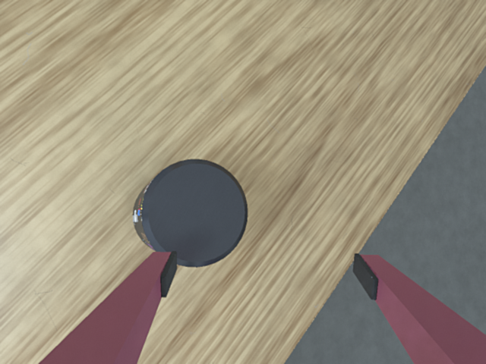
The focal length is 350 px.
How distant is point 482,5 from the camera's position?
1.743ft

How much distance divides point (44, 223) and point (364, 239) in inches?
13.16

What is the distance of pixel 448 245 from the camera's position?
1.615 meters

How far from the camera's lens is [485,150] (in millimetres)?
1766

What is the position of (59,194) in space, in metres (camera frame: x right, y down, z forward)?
(-0.160, 0.011, 0.307)

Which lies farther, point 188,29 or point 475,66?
point 475,66

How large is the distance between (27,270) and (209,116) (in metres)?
0.214

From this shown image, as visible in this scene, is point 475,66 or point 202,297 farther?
point 475,66

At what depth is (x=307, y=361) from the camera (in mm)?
1313

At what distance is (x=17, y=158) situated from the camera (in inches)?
11.75

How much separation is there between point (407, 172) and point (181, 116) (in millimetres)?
292

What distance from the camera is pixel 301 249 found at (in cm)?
38.3

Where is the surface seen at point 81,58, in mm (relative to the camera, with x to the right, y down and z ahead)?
(-149, -114, 324)

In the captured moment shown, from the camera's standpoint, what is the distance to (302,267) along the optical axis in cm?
38.1

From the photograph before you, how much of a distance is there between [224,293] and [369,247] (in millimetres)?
1246

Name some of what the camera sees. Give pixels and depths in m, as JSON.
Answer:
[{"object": "can", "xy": [192, 212], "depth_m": 0.235}]

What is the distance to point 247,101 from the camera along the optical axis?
379 millimetres

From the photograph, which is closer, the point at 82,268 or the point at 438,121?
the point at 82,268
